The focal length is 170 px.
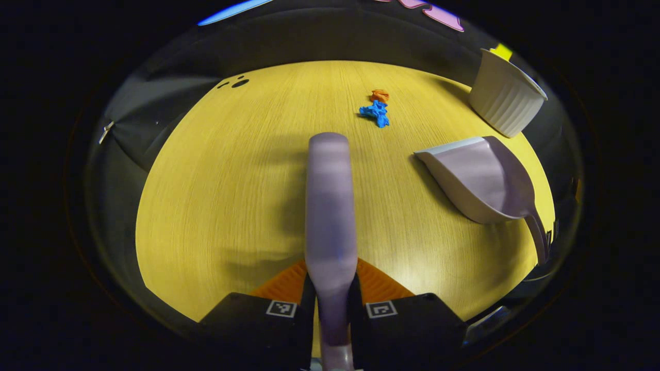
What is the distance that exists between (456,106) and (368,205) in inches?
15.10

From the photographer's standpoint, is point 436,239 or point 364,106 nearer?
point 436,239

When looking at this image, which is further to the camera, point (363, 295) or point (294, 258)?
point (294, 258)

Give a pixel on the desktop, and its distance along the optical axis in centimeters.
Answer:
(231, 180), 18.4 centimeters

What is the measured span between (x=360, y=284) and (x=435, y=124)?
0.298m

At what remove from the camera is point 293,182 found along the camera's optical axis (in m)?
0.182

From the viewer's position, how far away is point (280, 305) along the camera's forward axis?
6.3cm

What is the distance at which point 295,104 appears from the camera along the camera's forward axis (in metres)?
0.247

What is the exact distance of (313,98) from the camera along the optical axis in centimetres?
25.3

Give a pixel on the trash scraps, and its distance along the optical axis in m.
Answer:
[378,107], 0.217 m

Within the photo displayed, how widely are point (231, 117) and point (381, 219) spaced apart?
1.028ft

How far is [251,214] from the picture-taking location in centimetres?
16.6

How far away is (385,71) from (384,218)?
44.2cm

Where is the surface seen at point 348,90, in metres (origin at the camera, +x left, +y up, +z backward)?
(-0.036, 0.219, -0.266)

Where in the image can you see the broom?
[330, 206]

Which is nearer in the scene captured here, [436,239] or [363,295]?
[363,295]

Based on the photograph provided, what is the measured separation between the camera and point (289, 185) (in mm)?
180

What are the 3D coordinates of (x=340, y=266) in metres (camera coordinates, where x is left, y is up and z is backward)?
(-0.007, -0.055, -0.094)

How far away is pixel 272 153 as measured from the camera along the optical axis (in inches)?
7.87

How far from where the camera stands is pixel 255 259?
146 mm
